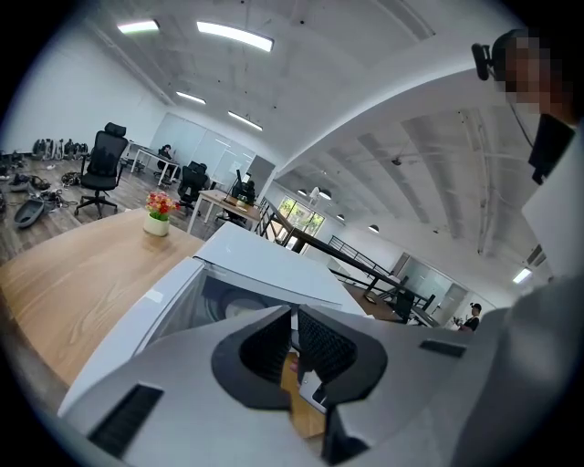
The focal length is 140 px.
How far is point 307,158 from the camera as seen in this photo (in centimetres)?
241.9

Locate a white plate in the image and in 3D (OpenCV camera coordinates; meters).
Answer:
(239,308), at (-0.176, 0.232, 0.396)

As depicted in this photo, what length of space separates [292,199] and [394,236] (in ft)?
15.767

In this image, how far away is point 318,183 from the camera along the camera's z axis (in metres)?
6.393

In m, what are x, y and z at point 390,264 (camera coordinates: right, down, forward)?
(4.214, 1.212, 5.311)

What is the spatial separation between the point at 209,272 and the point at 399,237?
22.415ft

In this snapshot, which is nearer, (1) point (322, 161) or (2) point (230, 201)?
(2) point (230, 201)

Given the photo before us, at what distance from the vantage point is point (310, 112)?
8.834 ft

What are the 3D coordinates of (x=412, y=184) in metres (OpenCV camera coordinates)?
(3.337, -1.468, 3.041)

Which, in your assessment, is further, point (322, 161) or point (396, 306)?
point (322, 161)

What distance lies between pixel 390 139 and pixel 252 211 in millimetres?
3274

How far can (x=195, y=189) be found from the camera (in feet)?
7.329

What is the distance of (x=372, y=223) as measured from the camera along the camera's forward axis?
6.026m

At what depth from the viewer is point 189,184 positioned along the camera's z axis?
83.99 inches

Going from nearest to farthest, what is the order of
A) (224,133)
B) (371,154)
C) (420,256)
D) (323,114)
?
(323,114) < (371,154) < (224,133) < (420,256)

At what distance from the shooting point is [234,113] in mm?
3041

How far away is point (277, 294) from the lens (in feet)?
0.884

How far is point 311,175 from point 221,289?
6714 millimetres

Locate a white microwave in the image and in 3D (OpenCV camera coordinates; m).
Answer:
[265,264], at (-0.069, 0.067, 0.315)
